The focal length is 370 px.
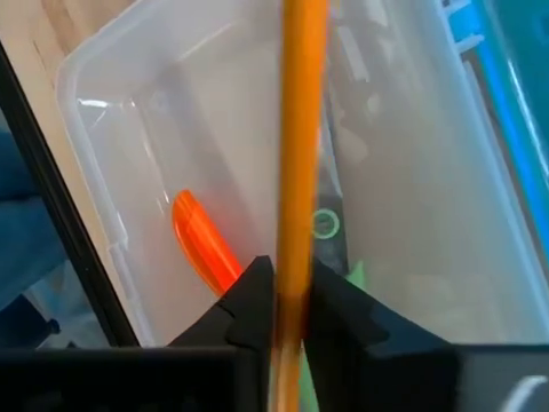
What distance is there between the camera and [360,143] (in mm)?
137

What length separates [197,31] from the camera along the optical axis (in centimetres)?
15.1

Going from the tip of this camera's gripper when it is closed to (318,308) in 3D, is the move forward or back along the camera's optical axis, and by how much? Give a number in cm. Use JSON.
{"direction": "back", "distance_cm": 2.9}

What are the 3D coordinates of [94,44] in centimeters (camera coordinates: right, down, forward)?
(-8.4, -7.5, 16.7)

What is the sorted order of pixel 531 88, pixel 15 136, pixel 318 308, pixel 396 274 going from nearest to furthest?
pixel 318 308 < pixel 531 88 < pixel 396 274 < pixel 15 136

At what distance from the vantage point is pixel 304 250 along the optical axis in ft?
0.26

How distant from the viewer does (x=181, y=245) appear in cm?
16.3

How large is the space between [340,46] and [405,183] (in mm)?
54

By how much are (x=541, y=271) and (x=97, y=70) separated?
0.20 metres

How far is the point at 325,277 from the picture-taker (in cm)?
8.9

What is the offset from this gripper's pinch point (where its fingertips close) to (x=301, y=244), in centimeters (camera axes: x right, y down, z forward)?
(0.1, -1.1, -3.2)

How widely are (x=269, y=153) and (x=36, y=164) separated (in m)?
0.14

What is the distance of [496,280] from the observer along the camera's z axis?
12.8 centimetres

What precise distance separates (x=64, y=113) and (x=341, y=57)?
0.441 feet

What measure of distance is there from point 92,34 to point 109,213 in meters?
0.09

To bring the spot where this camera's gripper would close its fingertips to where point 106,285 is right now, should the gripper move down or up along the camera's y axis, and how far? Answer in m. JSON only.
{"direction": "down", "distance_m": 0.024}

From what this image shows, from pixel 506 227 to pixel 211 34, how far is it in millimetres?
129

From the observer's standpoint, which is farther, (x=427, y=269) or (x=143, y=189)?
(x=143, y=189)

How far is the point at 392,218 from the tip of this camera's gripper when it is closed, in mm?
50

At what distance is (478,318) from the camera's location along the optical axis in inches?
5.25

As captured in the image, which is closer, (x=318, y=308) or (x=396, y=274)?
(x=318, y=308)

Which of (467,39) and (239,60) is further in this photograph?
(239,60)

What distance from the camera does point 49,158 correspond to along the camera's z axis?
0.19 metres

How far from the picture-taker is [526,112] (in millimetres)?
118

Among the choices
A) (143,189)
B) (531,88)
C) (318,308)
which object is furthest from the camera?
(143,189)

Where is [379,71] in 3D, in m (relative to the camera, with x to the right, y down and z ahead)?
(0.036, -0.046, 0.130)

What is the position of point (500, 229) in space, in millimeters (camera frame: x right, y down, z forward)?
(73, 8, 125)
